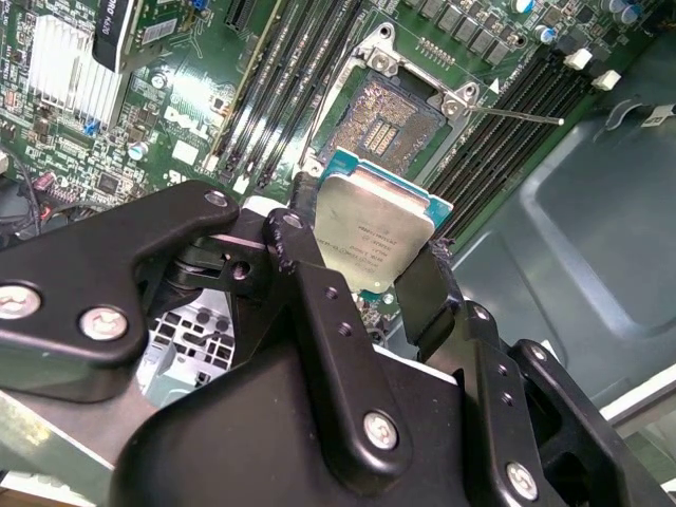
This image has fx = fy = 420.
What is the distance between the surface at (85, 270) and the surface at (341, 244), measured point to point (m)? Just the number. 0.092
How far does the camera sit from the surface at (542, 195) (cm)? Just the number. 24.2
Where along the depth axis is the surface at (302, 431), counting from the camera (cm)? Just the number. 6.4
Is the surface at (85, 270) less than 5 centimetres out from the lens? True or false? False.
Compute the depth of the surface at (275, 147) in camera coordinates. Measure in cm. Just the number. 24.5
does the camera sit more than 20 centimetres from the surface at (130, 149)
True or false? True.
